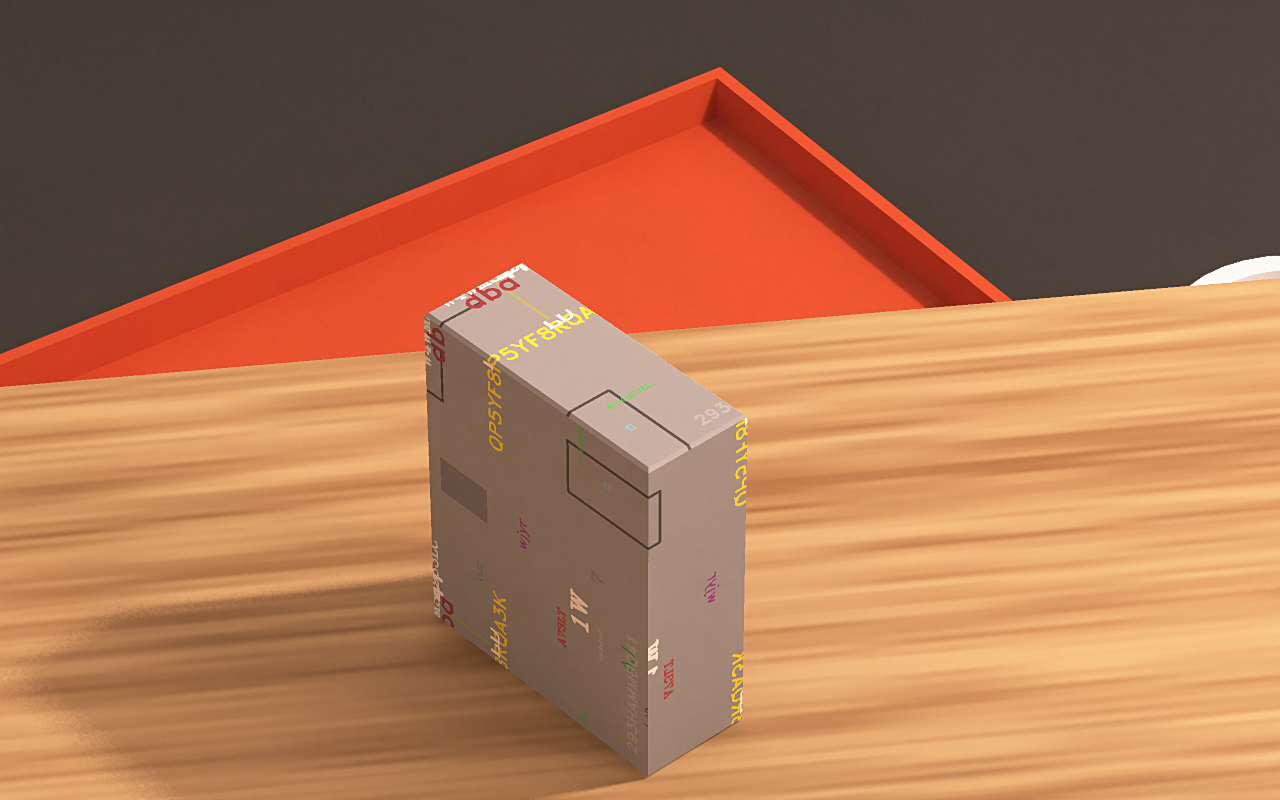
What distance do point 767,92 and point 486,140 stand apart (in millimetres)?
103

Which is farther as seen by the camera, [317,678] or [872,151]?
[872,151]

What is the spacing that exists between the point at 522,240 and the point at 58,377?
0.553 ft

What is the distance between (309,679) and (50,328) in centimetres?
52.4

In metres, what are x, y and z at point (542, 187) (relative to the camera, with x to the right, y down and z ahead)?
(-0.033, -0.073, 1.639)

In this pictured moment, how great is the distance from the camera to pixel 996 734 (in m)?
1.07

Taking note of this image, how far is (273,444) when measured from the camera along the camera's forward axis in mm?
1147

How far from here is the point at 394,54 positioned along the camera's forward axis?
67.27 inches

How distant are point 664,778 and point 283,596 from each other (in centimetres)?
10.7

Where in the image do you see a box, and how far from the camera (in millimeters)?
(587, 516), 1027 millimeters

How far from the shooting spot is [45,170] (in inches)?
65.08

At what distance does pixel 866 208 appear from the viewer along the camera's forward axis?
1.61m

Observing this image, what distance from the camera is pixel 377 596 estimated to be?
1.10m

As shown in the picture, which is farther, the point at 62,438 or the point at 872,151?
the point at 872,151

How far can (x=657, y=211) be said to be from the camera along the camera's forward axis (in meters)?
1.63

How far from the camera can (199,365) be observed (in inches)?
61.52

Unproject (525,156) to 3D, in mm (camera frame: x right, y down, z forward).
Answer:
(-39, -83, 1627)

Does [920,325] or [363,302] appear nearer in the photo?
[920,325]
